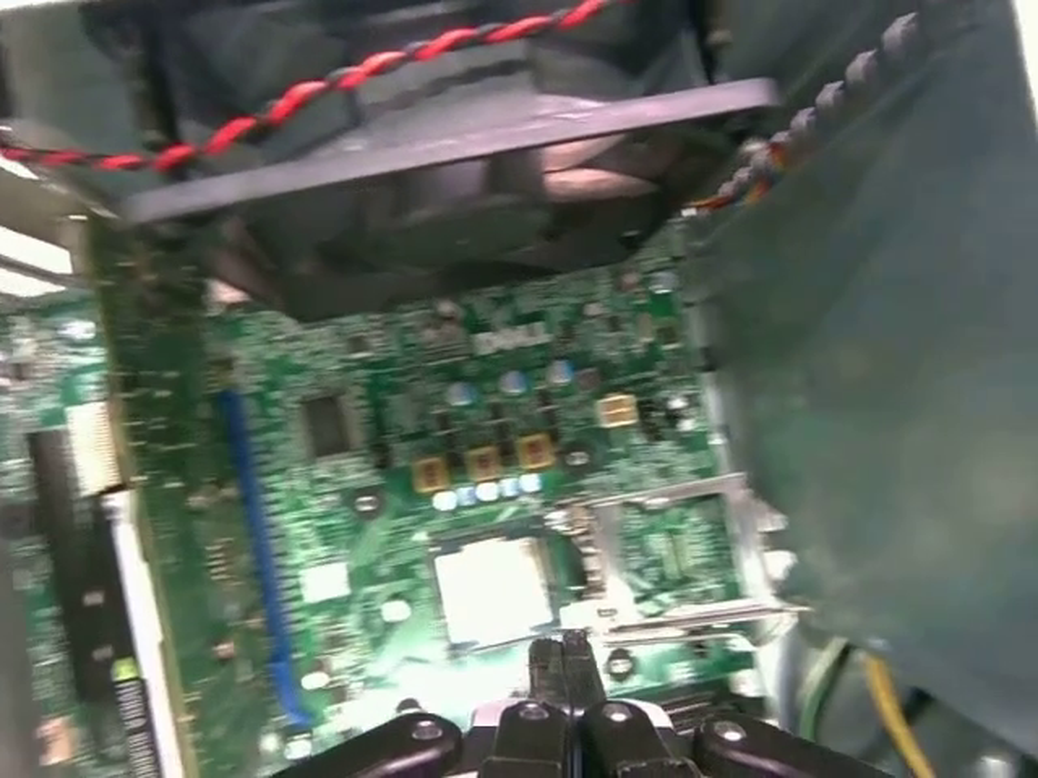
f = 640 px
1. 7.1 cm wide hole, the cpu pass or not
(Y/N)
Y
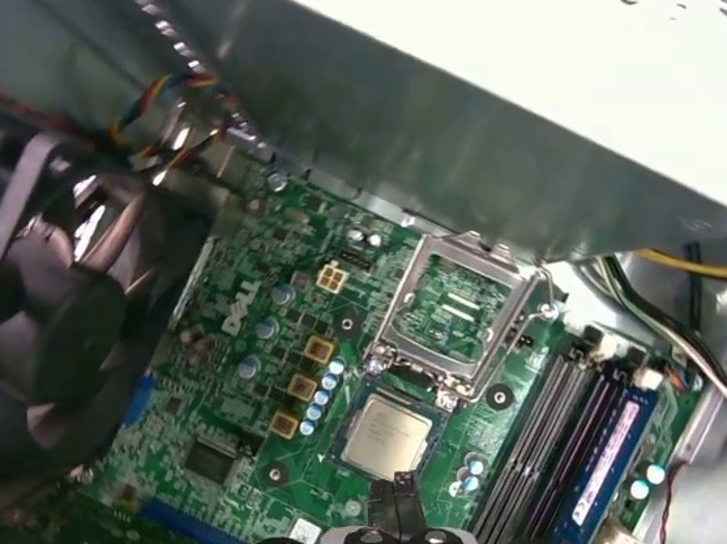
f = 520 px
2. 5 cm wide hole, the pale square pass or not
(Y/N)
Y
